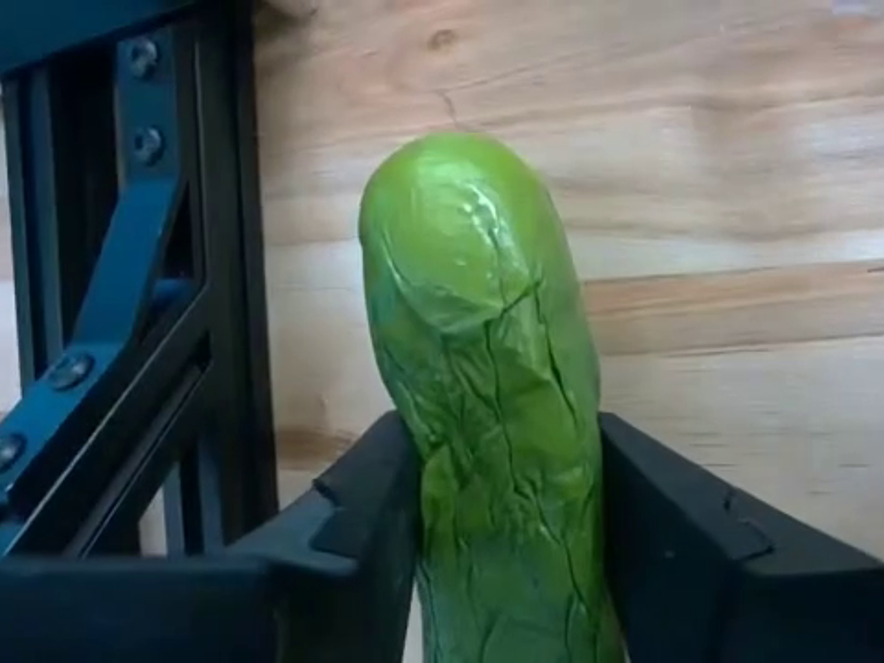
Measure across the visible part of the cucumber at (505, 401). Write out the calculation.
Real size ≈ 2.9 cm
Endpoints: (404, 419), (596, 386)
Size in the image = √((596 - 404)² + (419 - 386)²) = 195 px
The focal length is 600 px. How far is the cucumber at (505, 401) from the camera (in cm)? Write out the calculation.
Depth = focal length · real size / size in the image = 600 · 2.9 / 195 = 8.9 cm
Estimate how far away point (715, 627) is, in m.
0.06
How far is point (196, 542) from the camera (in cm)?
14.4
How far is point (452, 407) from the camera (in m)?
0.09
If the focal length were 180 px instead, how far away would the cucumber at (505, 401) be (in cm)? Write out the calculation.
Depth = focal length · real size / size in the image = 180 · 2.9 / 195 = 2.7 cm
